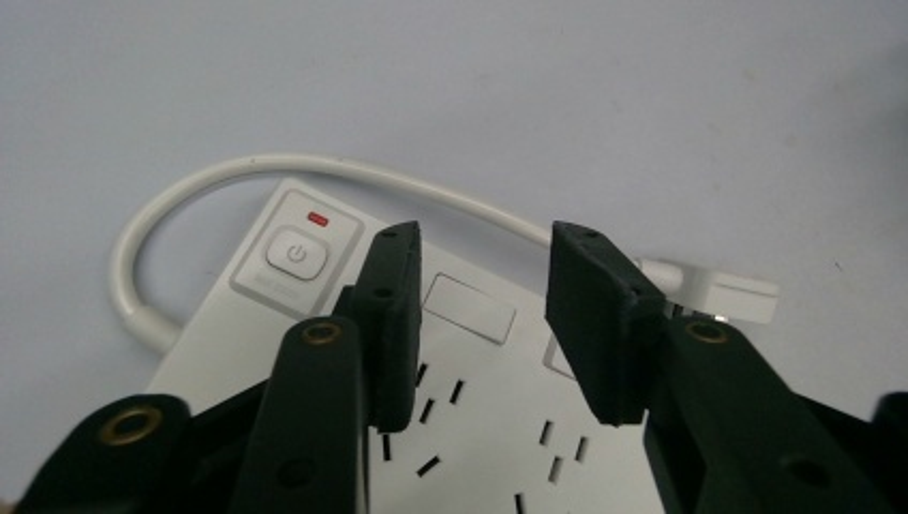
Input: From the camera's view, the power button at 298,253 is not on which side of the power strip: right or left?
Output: Right
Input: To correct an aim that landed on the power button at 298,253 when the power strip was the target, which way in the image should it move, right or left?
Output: Right
